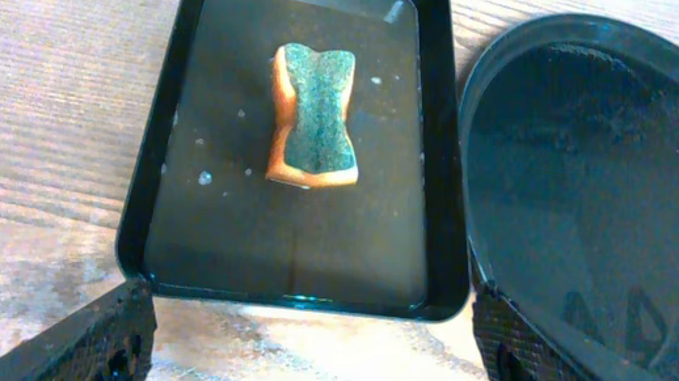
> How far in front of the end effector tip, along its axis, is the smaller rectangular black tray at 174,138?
About 16.7 cm along the axis.
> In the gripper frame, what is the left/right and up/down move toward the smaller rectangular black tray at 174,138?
Shift 8.6 cm left and 3.5 cm down.
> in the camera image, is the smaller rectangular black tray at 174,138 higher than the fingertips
Yes.
